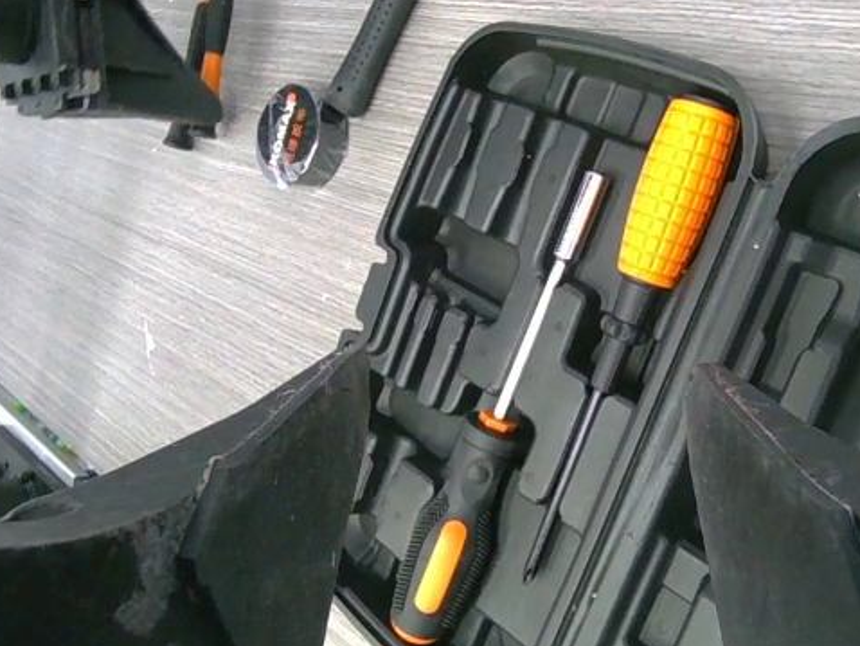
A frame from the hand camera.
To help a person at the camera spot the fat orange handle at [686, 162], should I tell them it's left or right of the small screwdriver at [448, 551]?
right
Which way, left or right, would I slide the gripper in a photo edit to move it away from the fat orange handle at [686, 162]?
left
Were the photo printed and hung upside down on a wall, which of the fat orange handle at [686, 162] or the small screwdriver at [448, 551] would be seen nearer the ceiling?
the small screwdriver
